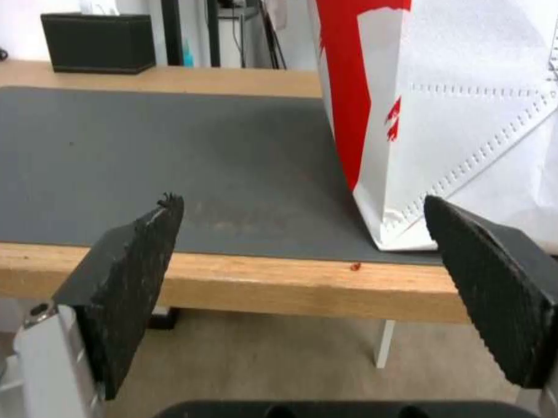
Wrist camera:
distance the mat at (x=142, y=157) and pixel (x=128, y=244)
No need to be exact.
326 mm.
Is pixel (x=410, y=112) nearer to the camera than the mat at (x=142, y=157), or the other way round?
Pixel (x=410, y=112).
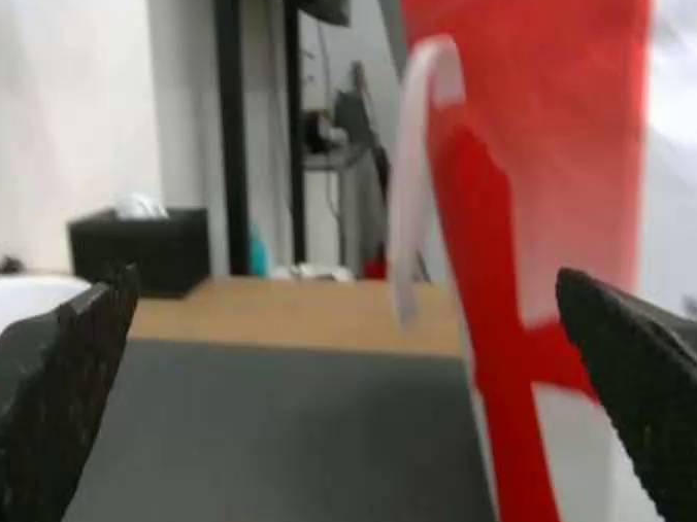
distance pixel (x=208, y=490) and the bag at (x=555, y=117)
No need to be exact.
327 mm.
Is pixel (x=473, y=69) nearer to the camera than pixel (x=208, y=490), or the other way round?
Pixel (x=473, y=69).
